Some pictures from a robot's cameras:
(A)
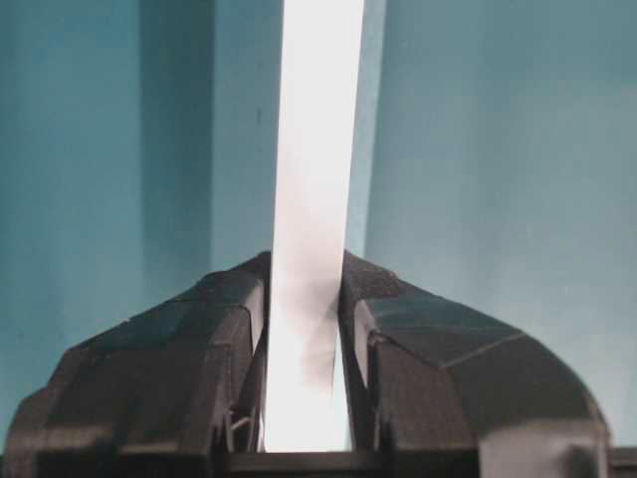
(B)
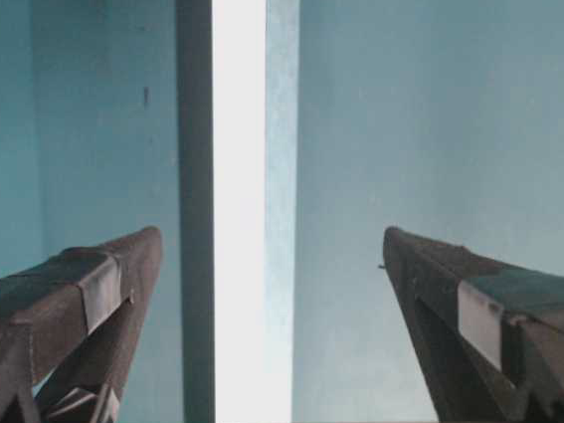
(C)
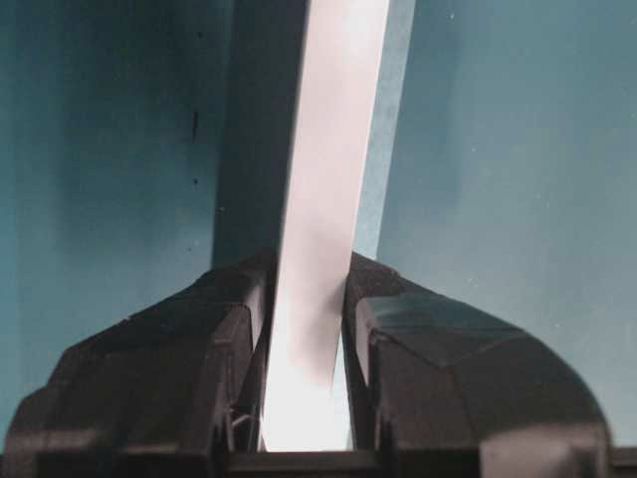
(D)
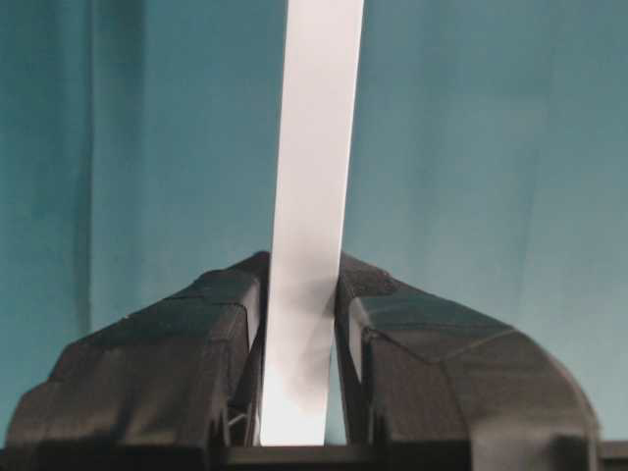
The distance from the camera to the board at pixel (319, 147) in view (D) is 5 inches.
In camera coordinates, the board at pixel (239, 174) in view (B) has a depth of 9 inches.
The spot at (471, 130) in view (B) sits 9 inches from the camera.
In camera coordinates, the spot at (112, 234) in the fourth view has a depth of 19 inches.
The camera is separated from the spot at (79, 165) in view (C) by 7 inches.
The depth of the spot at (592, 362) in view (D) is 20 inches.
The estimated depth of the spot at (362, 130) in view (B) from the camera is 9 inches.
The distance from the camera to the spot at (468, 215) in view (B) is 9 inches.
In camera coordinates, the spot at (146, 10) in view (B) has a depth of 9 inches.
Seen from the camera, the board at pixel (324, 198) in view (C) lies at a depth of 5 inches.
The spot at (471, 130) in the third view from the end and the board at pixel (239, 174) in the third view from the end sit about 3 inches from each other.
